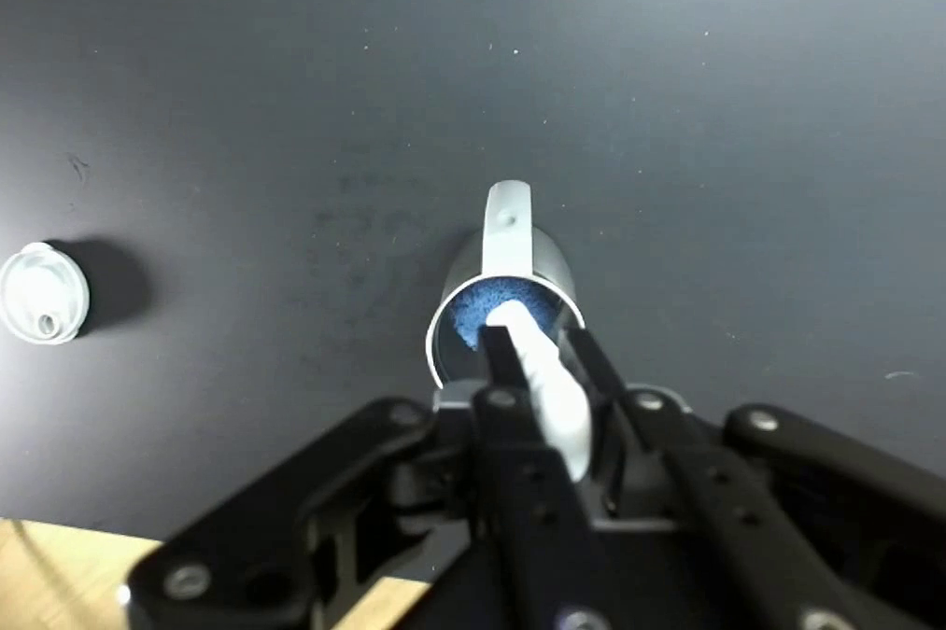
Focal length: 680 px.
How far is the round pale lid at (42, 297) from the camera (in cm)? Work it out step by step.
Actual size ≈ 9.4 cm
Endpoints: (42, 242), (42, 344)
Size in pixels = 344 − 242 = 102 px
Depth = focal length × actual size / size in pixels = 680 × 9.4 / 102 = 62.7 cm
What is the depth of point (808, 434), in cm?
11.8
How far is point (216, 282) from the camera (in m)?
0.617
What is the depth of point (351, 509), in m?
0.103
